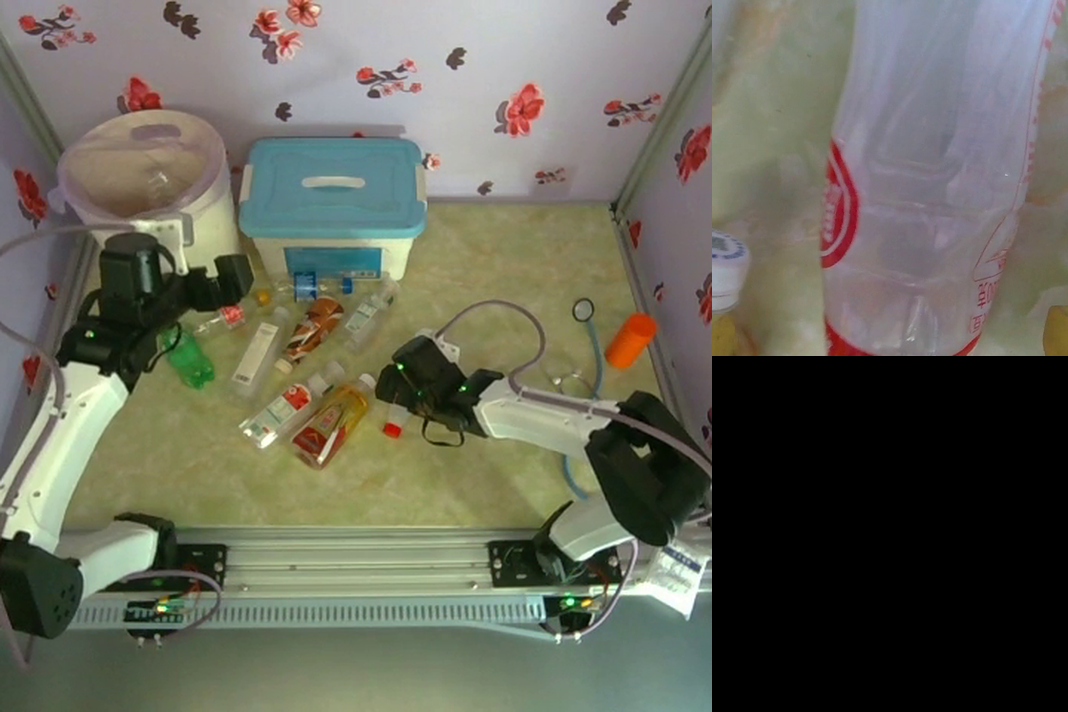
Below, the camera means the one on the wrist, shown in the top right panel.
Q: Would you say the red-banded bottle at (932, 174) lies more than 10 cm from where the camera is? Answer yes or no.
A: no
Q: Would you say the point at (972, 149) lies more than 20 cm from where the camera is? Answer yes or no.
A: no
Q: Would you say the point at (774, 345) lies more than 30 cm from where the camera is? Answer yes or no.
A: no
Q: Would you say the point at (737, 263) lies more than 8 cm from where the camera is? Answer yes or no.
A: yes
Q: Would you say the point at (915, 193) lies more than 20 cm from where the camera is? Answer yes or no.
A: no
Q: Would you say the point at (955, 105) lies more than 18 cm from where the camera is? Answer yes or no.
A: no
